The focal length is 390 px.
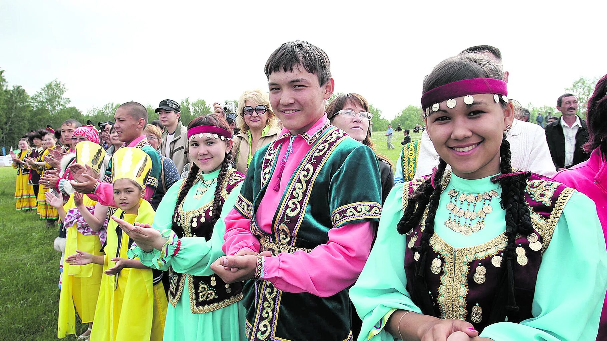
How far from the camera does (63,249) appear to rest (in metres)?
4.75

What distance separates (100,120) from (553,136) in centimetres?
6226

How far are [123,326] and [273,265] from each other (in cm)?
200

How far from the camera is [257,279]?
1.98 meters

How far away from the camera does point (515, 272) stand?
1227mm

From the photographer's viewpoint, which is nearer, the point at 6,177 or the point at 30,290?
the point at 30,290

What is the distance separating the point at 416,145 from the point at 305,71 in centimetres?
113

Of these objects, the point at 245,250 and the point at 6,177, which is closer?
the point at 245,250

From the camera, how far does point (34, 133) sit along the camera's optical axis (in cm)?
1491

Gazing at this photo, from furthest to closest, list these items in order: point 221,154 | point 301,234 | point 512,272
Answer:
1. point 221,154
2. point 301,234
3. point 512,272

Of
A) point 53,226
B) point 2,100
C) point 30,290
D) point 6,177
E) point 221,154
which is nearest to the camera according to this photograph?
point 221,154

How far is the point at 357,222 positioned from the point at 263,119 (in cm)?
279

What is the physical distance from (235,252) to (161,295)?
1661 millimetres

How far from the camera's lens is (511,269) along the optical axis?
47.6 inches

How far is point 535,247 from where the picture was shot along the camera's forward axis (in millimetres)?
1220

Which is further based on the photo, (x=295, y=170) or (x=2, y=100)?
(x=2, y=100)

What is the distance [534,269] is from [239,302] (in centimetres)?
200

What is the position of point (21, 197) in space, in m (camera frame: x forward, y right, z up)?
(13.34, -9.76, -0.93)

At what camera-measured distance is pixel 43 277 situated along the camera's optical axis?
624 centimetres

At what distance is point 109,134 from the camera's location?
5.42m

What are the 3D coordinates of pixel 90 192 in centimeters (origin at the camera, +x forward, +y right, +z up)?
(374, -207, -22)

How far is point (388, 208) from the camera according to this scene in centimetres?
155

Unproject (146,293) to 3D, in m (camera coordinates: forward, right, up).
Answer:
(3.15, -1.28, -1.00)
